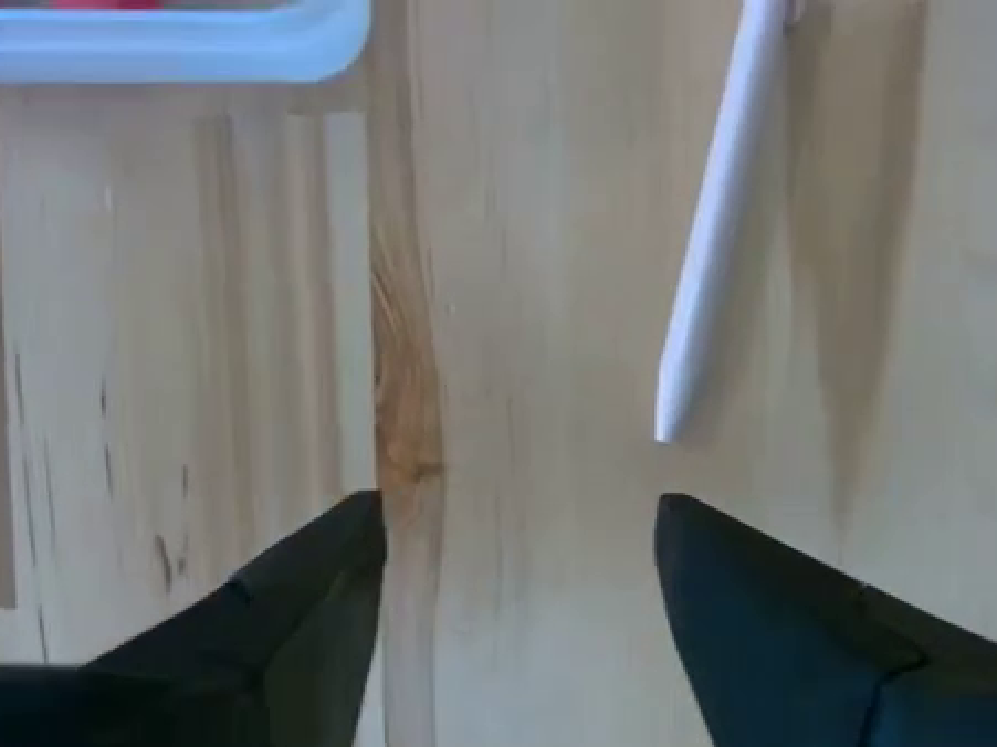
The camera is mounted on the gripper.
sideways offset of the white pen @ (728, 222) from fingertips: right 4.4 cm
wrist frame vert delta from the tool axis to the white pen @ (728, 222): up 4.0 cm
